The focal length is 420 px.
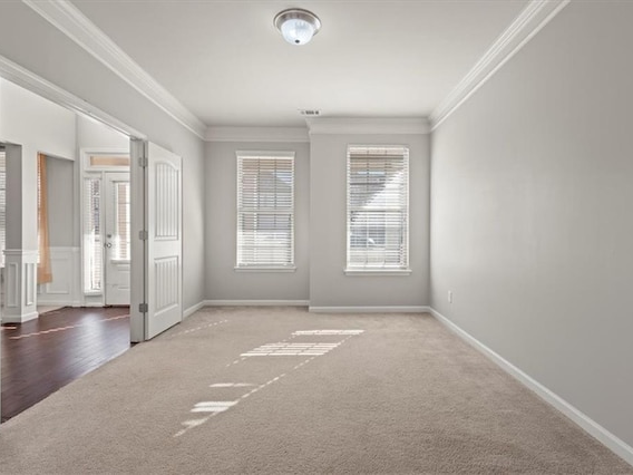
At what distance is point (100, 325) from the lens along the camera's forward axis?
547 cm

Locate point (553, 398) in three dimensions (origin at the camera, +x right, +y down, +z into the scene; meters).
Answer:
(1.58, 1.07, 2.76)

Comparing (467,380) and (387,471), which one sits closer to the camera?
(387,471)

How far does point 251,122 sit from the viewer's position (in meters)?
6.28

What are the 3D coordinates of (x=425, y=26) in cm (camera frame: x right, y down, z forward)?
(85, -165, 327)

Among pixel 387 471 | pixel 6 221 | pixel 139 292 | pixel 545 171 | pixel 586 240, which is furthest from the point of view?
pixel 6 221

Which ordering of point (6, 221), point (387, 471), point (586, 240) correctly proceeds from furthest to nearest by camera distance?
point (6, 221) > point (586, 240) > point (387, 471)

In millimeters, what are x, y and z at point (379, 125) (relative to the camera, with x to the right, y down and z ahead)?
(904, -1601, 6009)

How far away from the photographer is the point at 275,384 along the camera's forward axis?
10.7 feet

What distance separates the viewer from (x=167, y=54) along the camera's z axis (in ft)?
12.6

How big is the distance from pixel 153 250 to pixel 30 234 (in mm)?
2509

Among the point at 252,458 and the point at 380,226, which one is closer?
the point at 252,458

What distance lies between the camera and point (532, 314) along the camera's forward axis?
10.1 feet

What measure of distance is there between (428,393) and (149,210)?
3.33 m

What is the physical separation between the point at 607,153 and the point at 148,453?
2.94m

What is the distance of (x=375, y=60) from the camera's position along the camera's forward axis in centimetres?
395

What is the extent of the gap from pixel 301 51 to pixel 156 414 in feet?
10.2

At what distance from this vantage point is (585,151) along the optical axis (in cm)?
243

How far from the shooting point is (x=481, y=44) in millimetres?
3545

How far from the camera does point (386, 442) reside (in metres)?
2.33

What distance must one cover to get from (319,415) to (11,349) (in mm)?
3453

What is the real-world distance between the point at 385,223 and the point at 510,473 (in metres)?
4.37

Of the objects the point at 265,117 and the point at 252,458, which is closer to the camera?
the point at 252,458
